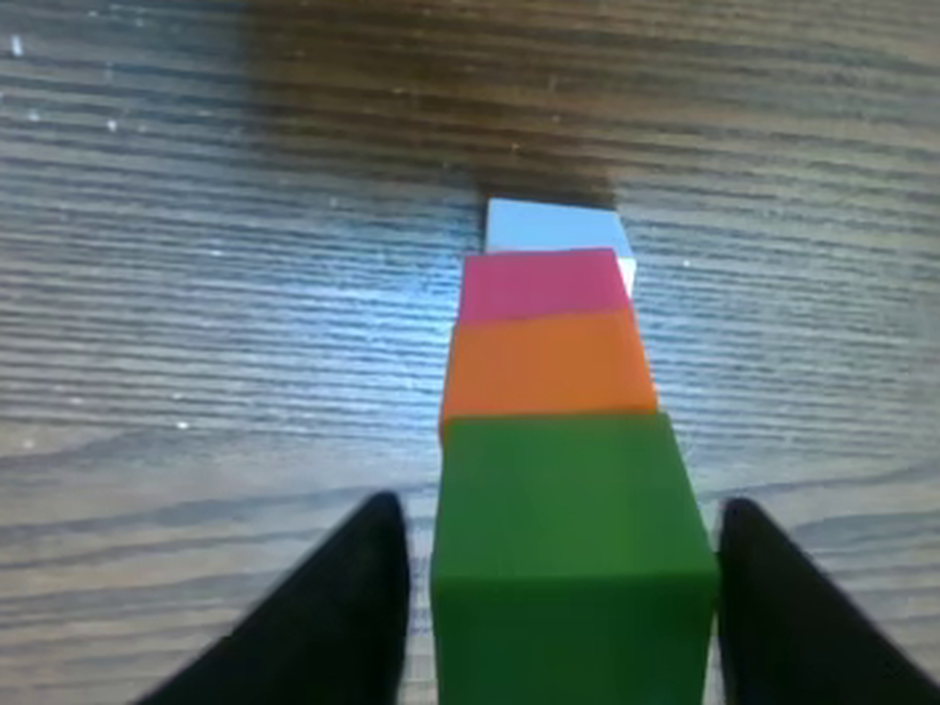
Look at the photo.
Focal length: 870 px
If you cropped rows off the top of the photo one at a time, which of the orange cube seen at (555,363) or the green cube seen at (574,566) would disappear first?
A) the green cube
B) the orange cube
B
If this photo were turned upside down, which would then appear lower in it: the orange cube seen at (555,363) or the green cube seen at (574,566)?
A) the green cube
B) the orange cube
B
